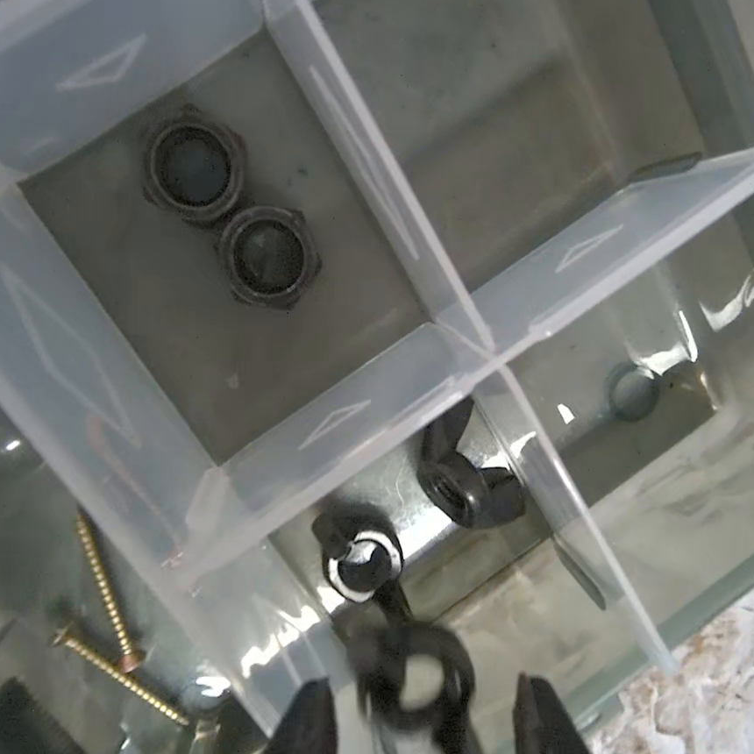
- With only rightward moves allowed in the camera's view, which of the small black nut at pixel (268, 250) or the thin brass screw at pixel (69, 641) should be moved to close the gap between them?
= the thin brass screw
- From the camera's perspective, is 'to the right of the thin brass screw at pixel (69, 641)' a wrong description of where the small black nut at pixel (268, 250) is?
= no
